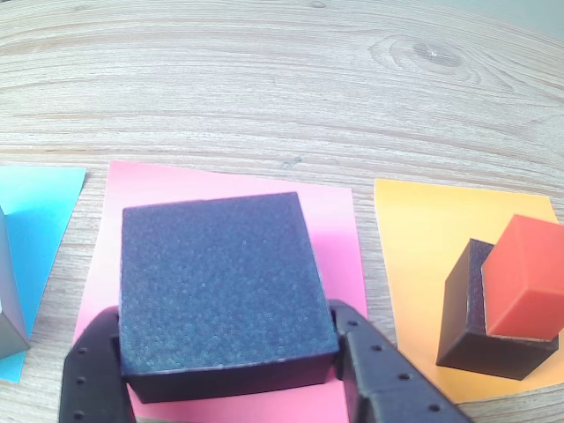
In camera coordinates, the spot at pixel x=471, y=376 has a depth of 14.5 centimetres.
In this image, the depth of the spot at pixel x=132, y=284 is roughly 11.0 centimetres.
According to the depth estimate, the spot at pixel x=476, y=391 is 14.2 centimetres from the camera.
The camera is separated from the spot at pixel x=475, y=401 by 14.0 centimetres.
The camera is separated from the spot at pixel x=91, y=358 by 9.3 centimetres.
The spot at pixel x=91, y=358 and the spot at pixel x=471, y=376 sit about 16.0 centimetres from each other.
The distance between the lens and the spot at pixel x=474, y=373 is 14.5 centimetres.
